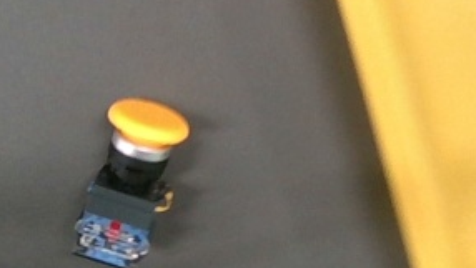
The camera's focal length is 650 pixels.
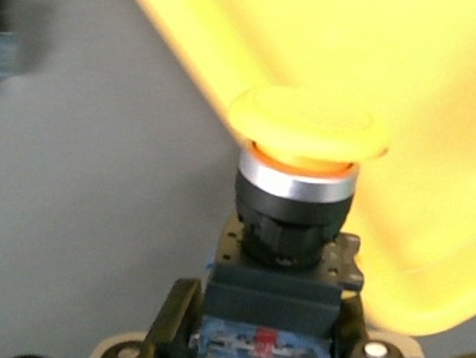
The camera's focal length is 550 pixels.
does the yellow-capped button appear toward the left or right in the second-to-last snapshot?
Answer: Left.
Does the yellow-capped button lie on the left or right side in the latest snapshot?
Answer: Right.
